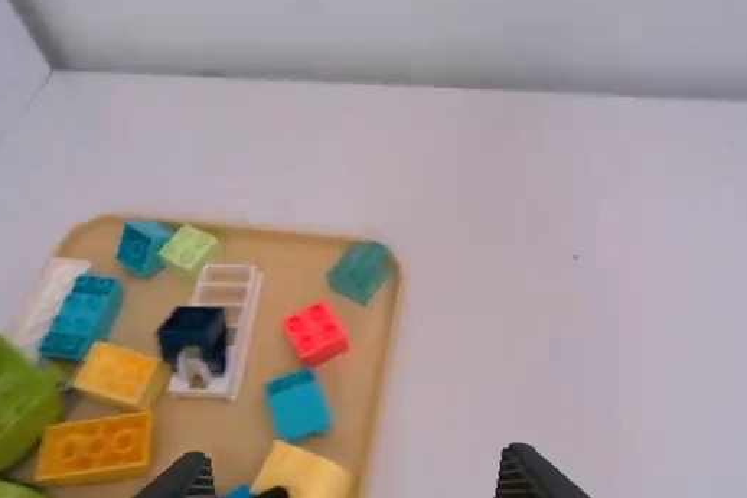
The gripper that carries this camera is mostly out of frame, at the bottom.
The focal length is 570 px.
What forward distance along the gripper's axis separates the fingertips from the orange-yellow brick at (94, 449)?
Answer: Roughly 17.9 centimetres.
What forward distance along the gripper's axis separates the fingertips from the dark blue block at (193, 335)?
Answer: Roughly 21.1 centimetres.
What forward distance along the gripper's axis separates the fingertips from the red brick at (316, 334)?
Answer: Roughly 23.6 centimetres.
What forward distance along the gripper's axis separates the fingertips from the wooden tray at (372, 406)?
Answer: Roughly 20.4 centimetres.
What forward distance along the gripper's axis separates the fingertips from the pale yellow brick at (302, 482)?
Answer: Roughly 15.3 centimetres.
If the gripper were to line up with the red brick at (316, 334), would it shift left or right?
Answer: Left, as far as I can tell.
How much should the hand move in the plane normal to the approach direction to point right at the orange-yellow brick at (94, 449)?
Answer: It's 15.3 centimetres to the left and 16.4 centimetres down.
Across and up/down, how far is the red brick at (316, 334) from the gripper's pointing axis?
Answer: The in-plane displacement from the gripper axis to the red brick at (316, 334) amounts to 2.4 centimetres to the left and 12.0 centimetres down.
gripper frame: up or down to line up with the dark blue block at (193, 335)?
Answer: In gripper coordinates, the vertical direction toward the dark blue block at (193, 335) is down.
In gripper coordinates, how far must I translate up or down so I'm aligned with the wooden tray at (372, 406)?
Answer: The gripper's vertical error to the wooden tray at (372, 406), expressed in its own frame, is 15.2 centimetres down.
